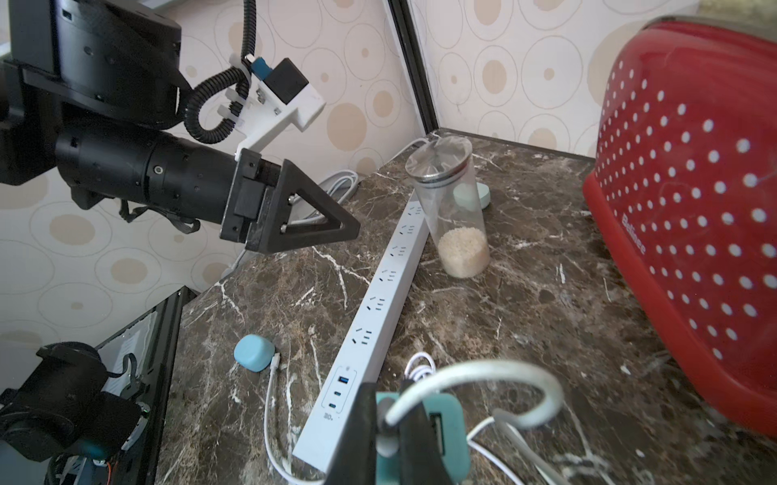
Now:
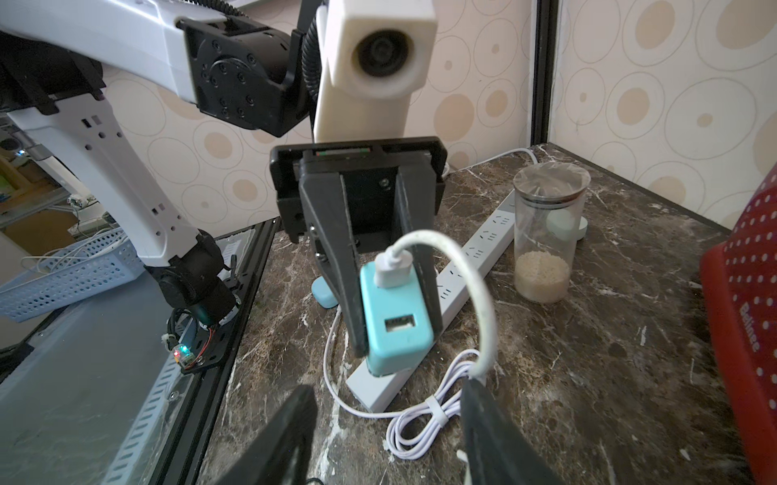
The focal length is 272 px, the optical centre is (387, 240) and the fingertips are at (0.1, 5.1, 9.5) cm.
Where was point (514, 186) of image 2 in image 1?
[408, 173]
